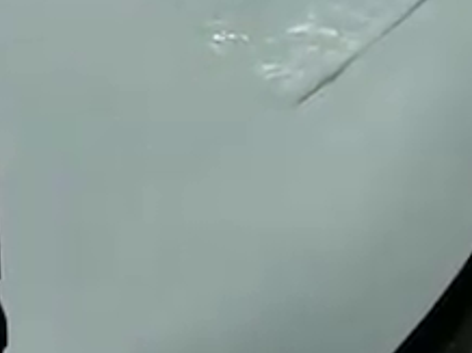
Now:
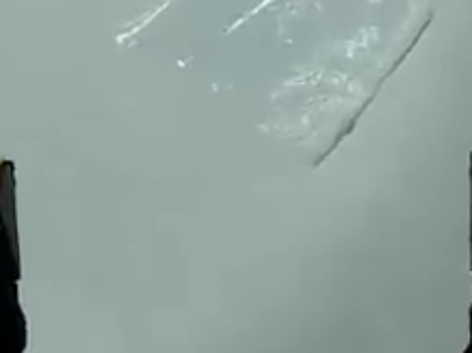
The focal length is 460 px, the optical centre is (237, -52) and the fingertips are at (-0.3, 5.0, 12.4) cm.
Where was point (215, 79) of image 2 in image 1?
[209, 25]
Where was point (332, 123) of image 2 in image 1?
[316, 71]
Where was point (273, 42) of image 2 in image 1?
out of view
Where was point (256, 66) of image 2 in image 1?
[251, 17]
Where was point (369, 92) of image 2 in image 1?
[359, 47]
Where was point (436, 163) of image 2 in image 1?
[421, 113]
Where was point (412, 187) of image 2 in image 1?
[396, 136]
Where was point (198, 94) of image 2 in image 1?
[190, 38]
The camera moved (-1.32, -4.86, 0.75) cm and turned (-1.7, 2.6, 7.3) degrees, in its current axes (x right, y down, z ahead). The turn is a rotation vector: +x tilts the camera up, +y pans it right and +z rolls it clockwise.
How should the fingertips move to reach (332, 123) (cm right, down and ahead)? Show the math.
Match in image 1: (316, 71)
Lens distortion: too large to triangulate
Depth by eye ~ 27.4 cm
Right of the camera ~ 6.0 cm
Down from the camera ~ 11.2 cm
Offset = (right, down, depth) - fingertips = (6.0, 11.2, 27.4) - (-0.3, 5.0, 12.4) = (6.3, 6.2, 15.0) cm
Would the fingertips close on that exact spot? no
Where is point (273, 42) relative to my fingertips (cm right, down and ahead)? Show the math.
Match in image 1: out of view, so can't triangulate
Depth by eye ~ 35.8 cm
Right of the camera = (x - centre x) * depth / focal length = (273 - 237) * 35.8 / 460 = 2.8 cm
Down from the camera = (y - centre y) * depth / focal length = (42 - (-52)) * 35.8 / 460 = 7.3 cm
Offset = (right, down, depth) - fingertips = (2.8, 7.3, 35.8) - (-0.3, 5.0, 12.4) = (3.1, 2.3, 23.4) cm
Would the fingertips close on that exact spot? no
